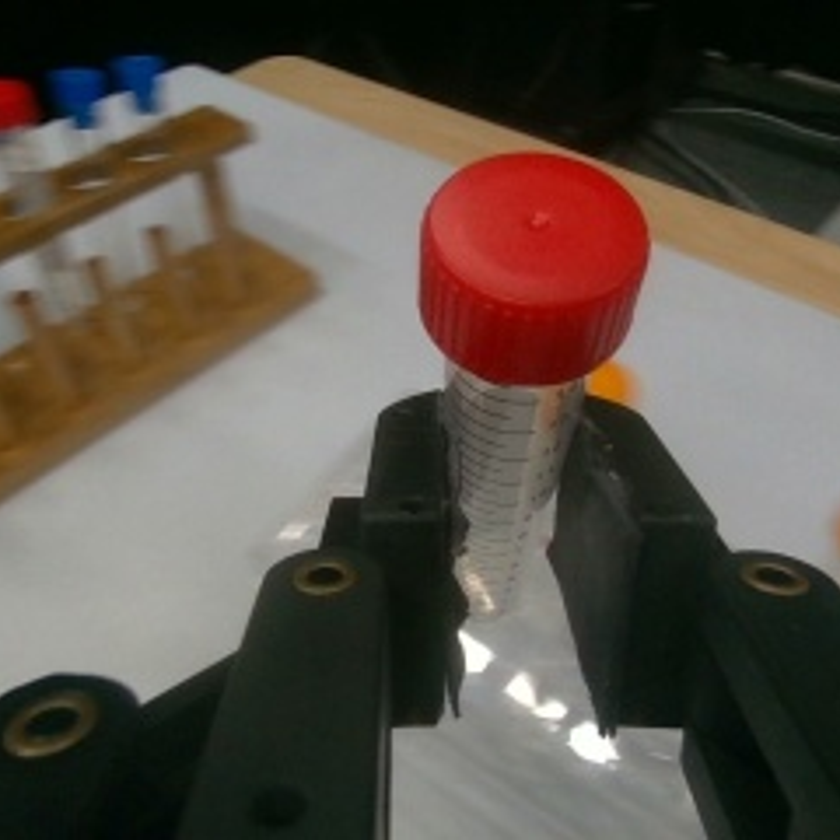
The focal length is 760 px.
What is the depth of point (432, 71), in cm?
154.7
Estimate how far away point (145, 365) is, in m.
0.345
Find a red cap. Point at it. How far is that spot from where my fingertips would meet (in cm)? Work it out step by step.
Where the fingertips would meet: pixel (489, 463), depth ≈ 11.2 cm
Red cap: pixel (537, 246), depth ≈ 5.6 cm
Forward = object depth − fingertip depth = 5.6 − 11.2 = -5.6 cm
Right of the fingertips ≈ -0.1 cm
Down from the fingertips ≈ -1.9 cm
Total distance = √(forward² + right² + down²) = √((-5.6)² + (-0.1)² + (-1.9)²) = 5.9 cm
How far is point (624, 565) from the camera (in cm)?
7.4
